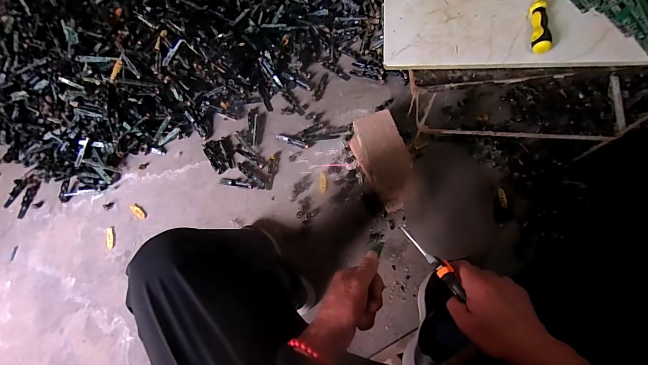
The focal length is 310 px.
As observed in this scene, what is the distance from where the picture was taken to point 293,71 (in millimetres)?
930

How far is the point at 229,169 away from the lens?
0.868 m

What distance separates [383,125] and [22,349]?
103.8 centimetres

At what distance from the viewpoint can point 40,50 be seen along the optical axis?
81.9cm

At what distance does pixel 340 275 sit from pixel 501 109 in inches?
28.06

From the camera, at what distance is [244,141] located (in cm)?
89.0

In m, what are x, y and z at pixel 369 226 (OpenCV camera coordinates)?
(0.114, 0.112, 0.792)

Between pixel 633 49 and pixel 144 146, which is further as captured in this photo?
pixel 144 146

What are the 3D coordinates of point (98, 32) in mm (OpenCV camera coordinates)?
(-587, -390, 809)

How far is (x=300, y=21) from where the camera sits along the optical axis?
37.27 inches

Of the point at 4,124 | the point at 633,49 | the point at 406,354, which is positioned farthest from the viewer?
the point at 4,124

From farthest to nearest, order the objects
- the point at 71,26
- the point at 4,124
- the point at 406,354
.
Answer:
the point at 4,124
the point at 71,26
the point at 406,354

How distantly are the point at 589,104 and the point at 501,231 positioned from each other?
38.4 centimetres

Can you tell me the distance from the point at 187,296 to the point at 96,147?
2.435 ft

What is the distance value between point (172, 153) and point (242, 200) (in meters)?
0.262

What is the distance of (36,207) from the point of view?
87.5 cm

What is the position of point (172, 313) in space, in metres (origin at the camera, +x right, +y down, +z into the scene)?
(-0.153, 0.132, 0.314)

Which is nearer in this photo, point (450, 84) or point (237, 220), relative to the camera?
point (450, 84)

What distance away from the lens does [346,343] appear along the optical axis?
13.92 inches

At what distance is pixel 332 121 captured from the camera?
89.0 centimetres

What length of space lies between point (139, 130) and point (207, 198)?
27.1cm

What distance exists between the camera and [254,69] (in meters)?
0.916

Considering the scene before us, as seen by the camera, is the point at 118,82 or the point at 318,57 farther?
the point at 318,57
